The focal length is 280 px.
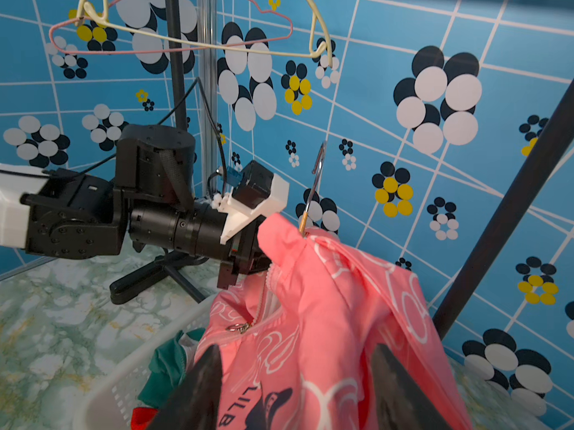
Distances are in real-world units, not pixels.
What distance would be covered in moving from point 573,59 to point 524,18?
0.086 m

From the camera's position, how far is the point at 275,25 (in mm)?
665

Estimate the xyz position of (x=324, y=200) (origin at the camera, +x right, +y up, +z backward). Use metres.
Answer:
(0.103, 0.039, -0.750)

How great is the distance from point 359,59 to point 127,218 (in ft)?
1.694

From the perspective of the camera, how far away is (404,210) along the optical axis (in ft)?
2.007

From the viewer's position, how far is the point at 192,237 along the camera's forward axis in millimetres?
309

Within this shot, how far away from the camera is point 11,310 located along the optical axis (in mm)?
569

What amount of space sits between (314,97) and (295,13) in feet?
0.586

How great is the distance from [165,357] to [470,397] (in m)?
0.585

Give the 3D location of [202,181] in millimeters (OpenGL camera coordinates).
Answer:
(-314, 118, -1039)

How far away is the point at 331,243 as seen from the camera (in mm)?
182

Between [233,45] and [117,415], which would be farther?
[233,45]

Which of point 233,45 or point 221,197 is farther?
point 233,45

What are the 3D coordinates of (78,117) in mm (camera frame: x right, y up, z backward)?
(-501, 220, -661)

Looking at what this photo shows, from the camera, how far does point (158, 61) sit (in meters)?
0.743

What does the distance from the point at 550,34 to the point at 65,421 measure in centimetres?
90.0

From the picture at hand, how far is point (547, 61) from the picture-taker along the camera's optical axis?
393mm

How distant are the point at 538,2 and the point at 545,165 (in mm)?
309

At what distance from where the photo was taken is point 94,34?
61.7cm

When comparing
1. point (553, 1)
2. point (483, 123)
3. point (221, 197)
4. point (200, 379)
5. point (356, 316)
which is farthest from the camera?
point (483, 123)

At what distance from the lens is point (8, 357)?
0.503m

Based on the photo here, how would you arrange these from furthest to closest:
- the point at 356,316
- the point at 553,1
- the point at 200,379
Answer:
1. the point at 553,1
2. the point at 356,316
3. the point at 200,379

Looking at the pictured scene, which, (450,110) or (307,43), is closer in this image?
(450,110)
